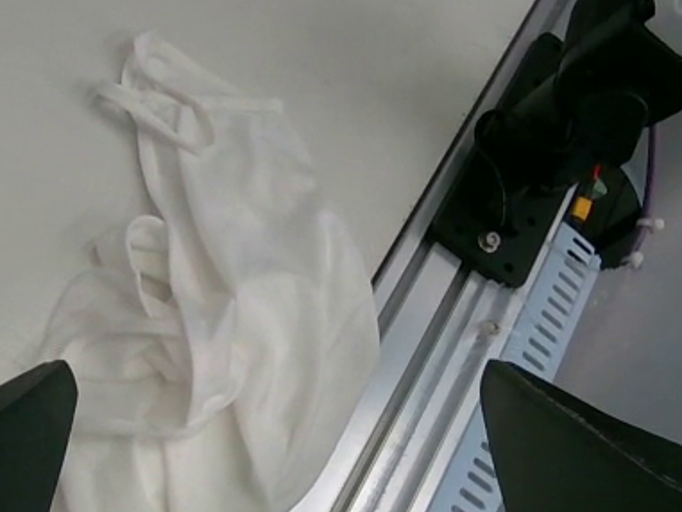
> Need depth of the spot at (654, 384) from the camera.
47.6 cm
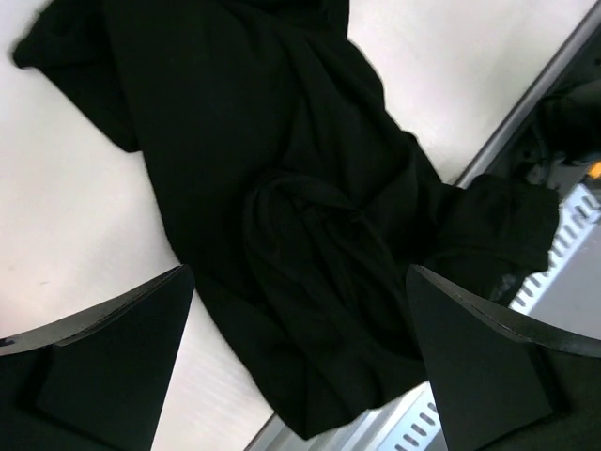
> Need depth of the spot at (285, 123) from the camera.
23.3 cm
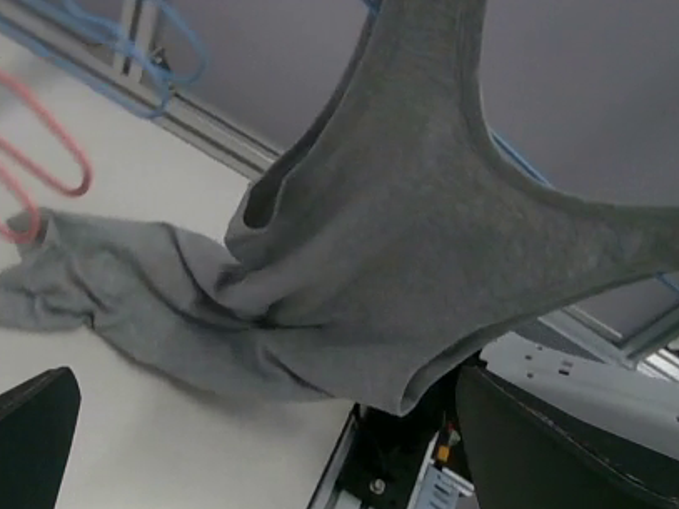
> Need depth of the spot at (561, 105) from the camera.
72.9 cm
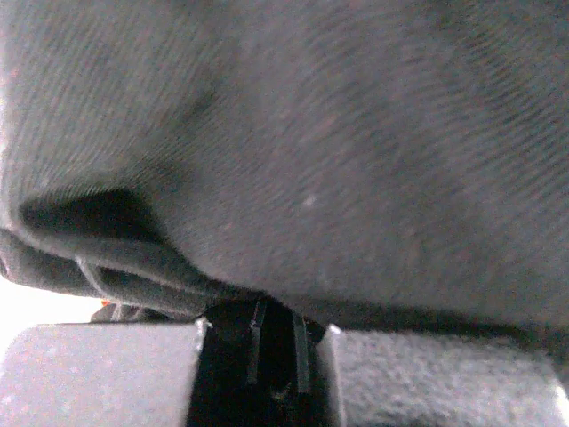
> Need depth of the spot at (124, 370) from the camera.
3.2 cm
